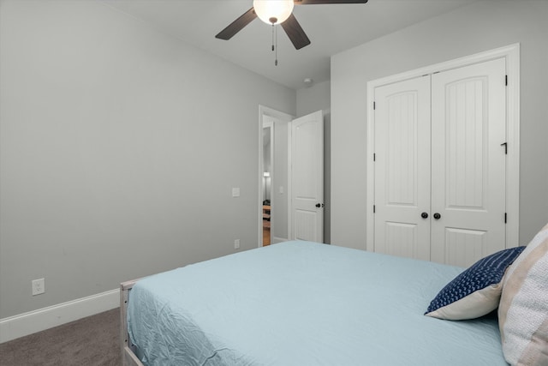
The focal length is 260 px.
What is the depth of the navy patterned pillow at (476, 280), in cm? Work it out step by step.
Edges: (424, 315), (525, 246)
Real size ~ 43.5 cm
Apparent size = sqrt((525 - 424)**2 + (315 - 246)**2) = 122 px
Distance = focal length * real size / apparent size = 260 * 43.5 / 122 = 92.7 cm
